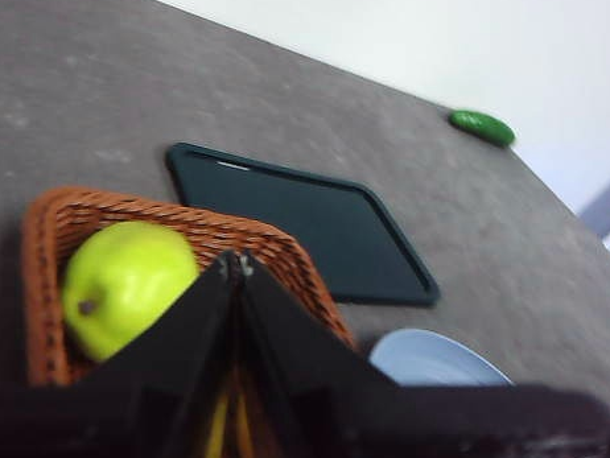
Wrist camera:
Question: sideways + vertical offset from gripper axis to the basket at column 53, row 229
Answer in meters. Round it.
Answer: 0.09 meters to the left, 0.08 meters down

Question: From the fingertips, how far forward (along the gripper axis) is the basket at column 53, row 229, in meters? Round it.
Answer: 0.16 meters

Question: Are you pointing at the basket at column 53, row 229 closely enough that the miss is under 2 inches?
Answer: no

